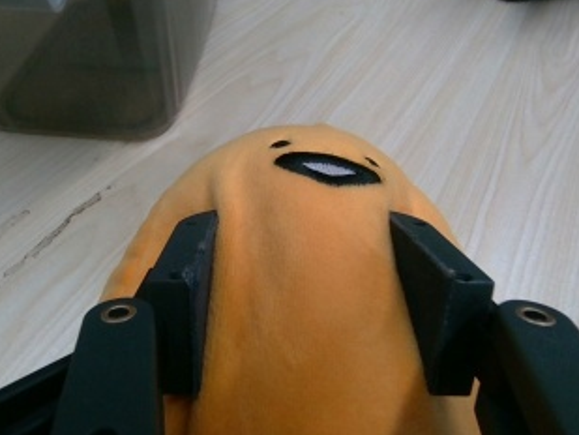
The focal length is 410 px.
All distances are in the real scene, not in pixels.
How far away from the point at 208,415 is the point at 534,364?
5.7cm

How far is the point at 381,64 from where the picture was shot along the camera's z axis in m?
0.31

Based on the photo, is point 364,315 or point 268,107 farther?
point 268,107

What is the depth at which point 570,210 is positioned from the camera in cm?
22.9

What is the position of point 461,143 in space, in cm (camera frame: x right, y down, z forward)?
(10.6, -4.6, 25.9)

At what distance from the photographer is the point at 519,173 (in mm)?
245

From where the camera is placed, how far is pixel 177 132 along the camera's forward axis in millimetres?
249

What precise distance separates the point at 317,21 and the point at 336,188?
10.95 inches

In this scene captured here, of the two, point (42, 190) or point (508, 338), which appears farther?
point (42, 190)

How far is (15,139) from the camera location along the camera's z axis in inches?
9.27

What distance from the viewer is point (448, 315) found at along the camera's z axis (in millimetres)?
76

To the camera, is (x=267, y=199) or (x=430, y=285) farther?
(x=267, y=199)

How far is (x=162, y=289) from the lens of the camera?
0.07 metres

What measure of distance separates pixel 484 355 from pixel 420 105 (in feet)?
0.77

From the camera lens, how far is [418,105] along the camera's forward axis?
0.915ft

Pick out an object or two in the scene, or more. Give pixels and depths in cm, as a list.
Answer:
- orange plush toy [308, 300]: 8.7 cm

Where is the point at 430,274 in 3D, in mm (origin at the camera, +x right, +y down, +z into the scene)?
(27, 11, 81)

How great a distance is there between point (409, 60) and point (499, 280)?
0.611ft
